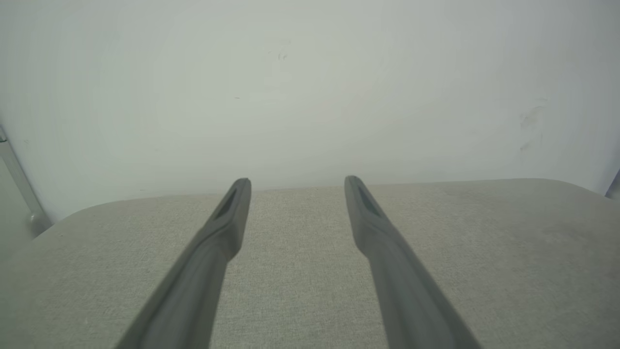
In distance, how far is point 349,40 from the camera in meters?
0.54

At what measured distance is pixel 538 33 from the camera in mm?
593

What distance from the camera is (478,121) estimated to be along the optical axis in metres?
0.67

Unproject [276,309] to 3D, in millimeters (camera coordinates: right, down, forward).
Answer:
(-32, 142, 230)

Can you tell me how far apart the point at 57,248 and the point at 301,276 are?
35.0cm

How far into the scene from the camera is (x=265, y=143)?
60.7 cm

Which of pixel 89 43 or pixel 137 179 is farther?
pixel 137 179

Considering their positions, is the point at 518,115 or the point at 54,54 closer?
the point at 54,54

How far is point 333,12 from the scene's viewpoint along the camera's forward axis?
1.681 feet

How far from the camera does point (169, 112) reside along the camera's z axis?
0.55 m

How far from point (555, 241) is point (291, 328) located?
0.38 metres

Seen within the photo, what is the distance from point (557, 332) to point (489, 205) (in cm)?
24.0

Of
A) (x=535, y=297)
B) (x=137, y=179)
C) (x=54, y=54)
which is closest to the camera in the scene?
(x=535, y=297)

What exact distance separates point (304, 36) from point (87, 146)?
582 mm

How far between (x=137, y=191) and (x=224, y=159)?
0.830 ft

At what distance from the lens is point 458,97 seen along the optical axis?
2.068 feet

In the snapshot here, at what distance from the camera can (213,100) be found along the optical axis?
1.812ft

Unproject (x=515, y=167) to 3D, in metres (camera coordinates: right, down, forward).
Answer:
(0.669, 0.009, 0.751)

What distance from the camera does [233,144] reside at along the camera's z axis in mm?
598

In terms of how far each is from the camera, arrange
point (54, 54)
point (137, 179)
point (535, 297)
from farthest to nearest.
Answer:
point (137, 179)
point (54, 54)
point (535, 297)

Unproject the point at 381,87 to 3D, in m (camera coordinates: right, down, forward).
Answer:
(0.179, -0.193, 0.591)

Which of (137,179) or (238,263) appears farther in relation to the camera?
(137,179)

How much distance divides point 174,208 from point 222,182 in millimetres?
226
